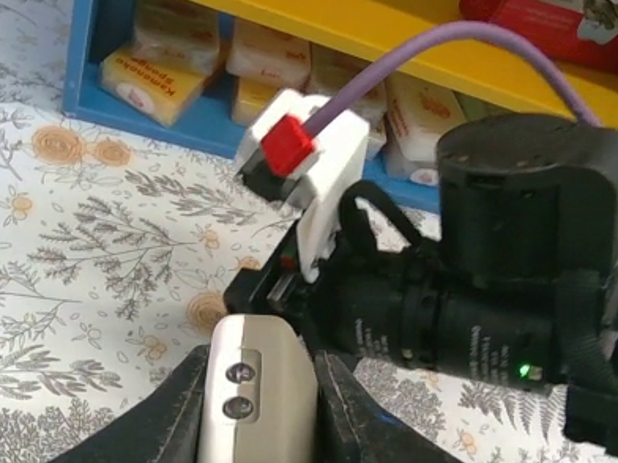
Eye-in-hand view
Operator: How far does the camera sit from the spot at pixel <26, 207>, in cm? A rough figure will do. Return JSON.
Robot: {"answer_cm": 43}
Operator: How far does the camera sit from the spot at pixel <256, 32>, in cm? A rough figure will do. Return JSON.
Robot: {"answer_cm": 54}
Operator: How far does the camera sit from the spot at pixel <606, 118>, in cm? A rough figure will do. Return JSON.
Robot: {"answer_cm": 54}
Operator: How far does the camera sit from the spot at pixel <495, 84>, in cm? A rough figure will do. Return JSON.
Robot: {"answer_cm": 50}
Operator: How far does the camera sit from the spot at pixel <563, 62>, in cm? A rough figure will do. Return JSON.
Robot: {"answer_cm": 57}
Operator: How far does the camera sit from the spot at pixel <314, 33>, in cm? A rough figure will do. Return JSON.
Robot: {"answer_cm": 45}
